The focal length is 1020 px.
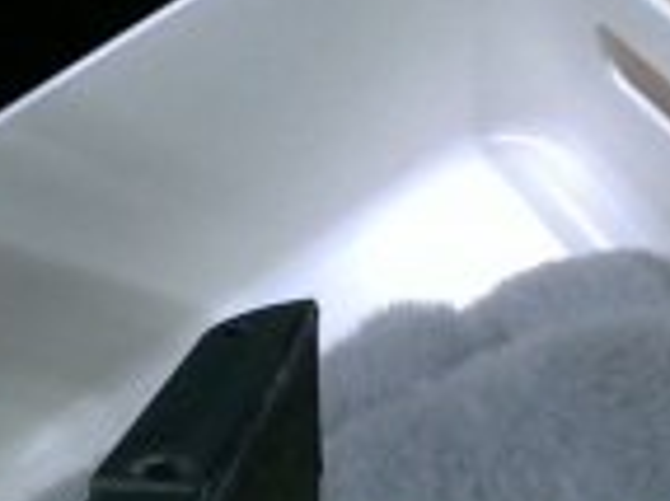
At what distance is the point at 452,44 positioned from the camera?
30.0 cm

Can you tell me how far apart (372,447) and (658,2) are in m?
0.111

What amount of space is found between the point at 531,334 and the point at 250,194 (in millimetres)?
120

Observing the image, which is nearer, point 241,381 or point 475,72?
point 241,381

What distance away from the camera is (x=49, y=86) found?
27.6cm

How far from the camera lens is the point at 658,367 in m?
0.202

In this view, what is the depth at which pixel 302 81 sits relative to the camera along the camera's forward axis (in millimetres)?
295

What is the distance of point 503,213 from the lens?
0.314 metres

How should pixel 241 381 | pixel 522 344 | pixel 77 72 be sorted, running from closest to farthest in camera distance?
1. pixel 241 381
2. pixel 522 344
3. pixel 77 72

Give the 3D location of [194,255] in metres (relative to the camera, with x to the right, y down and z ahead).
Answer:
(-0.042, 0.002, 0.322)

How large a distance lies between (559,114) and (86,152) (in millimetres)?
133

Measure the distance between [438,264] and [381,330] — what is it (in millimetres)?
72

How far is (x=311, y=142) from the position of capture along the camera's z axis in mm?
311

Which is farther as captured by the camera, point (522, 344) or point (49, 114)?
point (49, 114)

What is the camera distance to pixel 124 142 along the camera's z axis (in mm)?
290

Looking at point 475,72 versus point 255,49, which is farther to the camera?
point 475,72

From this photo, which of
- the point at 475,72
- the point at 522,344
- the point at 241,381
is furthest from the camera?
the point at 475,72

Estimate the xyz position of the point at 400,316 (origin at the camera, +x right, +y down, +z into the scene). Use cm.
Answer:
(1.7, 1.6, 24.9)

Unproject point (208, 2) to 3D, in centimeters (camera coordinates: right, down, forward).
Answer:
(-3.1, -6.4, 27.3)

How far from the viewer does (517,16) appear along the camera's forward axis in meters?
0.278

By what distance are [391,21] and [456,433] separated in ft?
0.429

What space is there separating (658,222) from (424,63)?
84 millimetres

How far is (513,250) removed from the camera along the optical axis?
0.998ft
